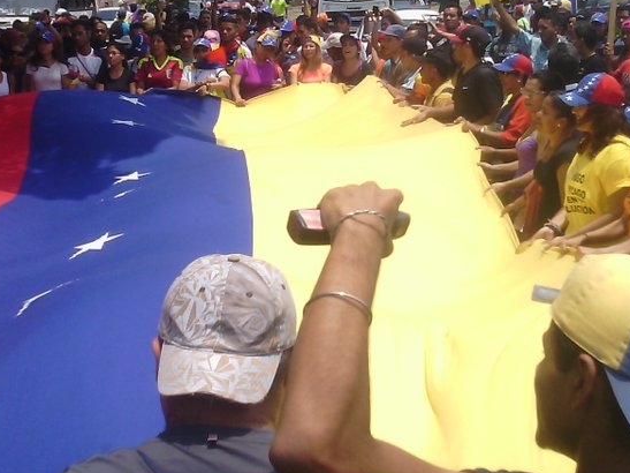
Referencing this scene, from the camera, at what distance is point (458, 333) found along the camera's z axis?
3.86 metres

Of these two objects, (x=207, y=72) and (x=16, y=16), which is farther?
(x=16, y=16)

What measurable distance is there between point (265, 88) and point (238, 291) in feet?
28.5

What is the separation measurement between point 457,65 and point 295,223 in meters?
6.60

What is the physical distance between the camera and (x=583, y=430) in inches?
64.4

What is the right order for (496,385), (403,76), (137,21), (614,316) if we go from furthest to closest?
(137,21) > (403,76) > (496,385) > (614,316)

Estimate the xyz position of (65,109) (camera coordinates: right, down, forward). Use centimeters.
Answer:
(-187, -96, 806)

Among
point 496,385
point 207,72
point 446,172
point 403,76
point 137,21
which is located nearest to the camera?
point 496,385

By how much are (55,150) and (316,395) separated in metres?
6.50

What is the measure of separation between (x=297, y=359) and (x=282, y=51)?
1240cm

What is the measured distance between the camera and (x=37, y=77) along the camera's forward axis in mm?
10227

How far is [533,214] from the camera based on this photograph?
5664 mm

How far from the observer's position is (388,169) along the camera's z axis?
20.7ft

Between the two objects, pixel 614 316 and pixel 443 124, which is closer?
pixel 614 316

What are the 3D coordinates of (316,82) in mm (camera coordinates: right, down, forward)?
(11, -1446, 9968)

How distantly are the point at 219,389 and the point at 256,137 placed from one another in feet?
24.2

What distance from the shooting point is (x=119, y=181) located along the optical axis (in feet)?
22.6

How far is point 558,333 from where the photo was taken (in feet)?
5.40

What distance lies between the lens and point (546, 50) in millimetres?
10788

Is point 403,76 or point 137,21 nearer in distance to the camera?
point 403,76

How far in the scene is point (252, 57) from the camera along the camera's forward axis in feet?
38.1

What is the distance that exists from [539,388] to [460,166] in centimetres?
457

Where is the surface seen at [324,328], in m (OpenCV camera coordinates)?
(0.01, 0.12, 1.43)
